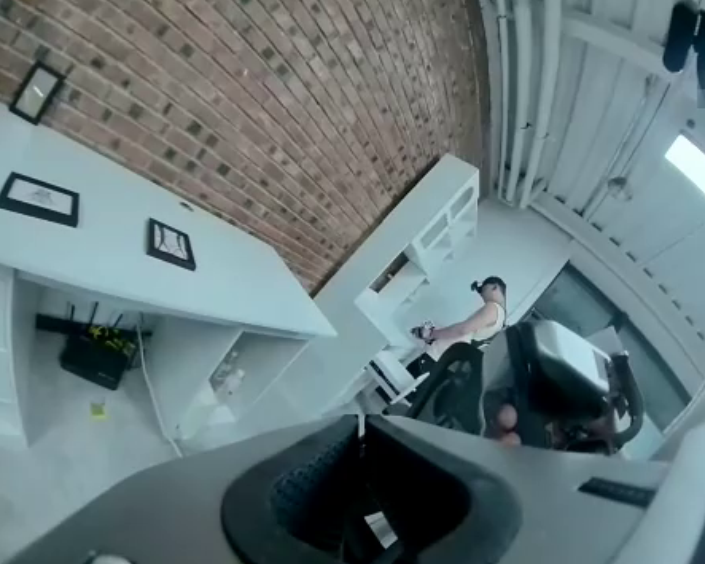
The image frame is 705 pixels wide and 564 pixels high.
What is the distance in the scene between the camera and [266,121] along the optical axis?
0.820m

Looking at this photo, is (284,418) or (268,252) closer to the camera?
(268,252)

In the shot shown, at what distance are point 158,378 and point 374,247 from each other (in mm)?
1357

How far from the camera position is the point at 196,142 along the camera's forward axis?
2.323ft

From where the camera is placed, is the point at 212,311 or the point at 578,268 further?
the point at 578,268

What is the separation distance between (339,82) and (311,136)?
26.4cm

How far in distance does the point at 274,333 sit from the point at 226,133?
2.415 feet

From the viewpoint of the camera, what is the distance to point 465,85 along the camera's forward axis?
1263 millimetres

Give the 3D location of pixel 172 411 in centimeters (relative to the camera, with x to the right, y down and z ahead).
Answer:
(-66.4, 46.4, 69.4)

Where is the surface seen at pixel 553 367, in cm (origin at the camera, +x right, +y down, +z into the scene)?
(10.2, 4.2, 9.6)

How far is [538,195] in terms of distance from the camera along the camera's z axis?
230.3cm

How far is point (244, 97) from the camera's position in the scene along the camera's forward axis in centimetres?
70.8

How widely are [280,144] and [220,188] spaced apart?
30.5 cm

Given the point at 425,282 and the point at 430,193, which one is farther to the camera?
the point at 425,282

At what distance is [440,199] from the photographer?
4.779ft

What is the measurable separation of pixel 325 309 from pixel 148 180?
118.7 cm

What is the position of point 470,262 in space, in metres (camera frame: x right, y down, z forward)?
(1.255, -0.224, 2.418)

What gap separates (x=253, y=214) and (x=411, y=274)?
1.467 metres

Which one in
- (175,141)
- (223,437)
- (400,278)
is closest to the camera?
(175,141)

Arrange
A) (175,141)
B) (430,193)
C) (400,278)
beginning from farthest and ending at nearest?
(400,278) > (430,193) > (175,141)

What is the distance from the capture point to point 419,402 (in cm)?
59.5

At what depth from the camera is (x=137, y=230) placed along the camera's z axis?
1.422 feet

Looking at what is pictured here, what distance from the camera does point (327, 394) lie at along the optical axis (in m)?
1.379
